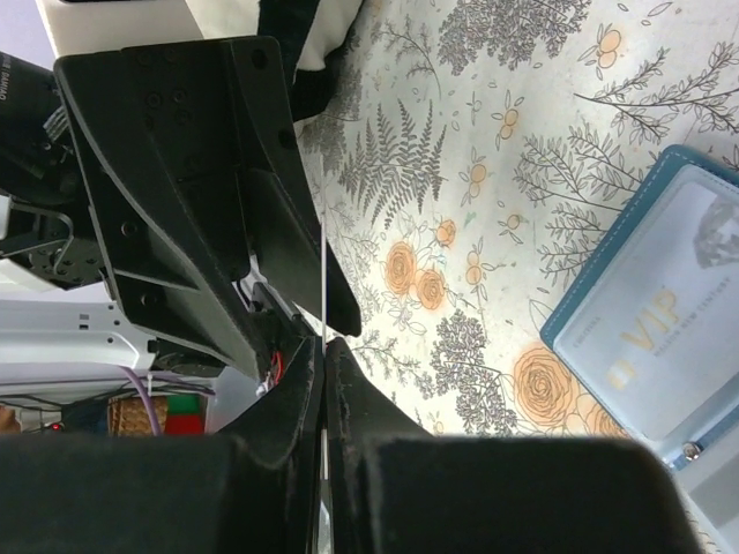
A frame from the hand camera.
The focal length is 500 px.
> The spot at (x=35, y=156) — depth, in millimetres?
approx. 222 millimetres
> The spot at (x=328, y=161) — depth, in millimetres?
approx. 491 millimetres
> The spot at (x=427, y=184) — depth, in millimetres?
approx. 349 millimetres
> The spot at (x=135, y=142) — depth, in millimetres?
approx. 155 millimetres
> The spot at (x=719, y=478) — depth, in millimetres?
approx. 175 millimetres
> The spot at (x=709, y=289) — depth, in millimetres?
approx. 183 millimetres
